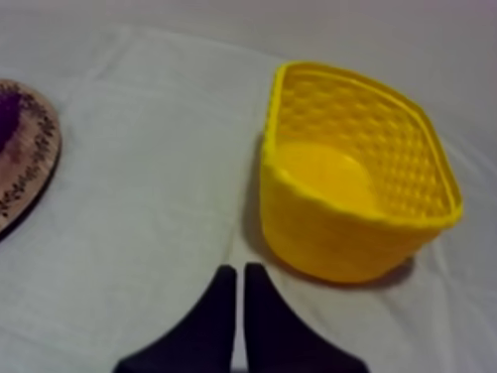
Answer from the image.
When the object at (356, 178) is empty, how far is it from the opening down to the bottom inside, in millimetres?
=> 105
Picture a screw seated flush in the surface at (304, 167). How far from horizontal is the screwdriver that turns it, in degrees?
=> 89
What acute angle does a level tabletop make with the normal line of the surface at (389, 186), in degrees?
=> 18
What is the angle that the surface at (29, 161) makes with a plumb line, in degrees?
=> 83
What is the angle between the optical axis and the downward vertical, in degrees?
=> 45
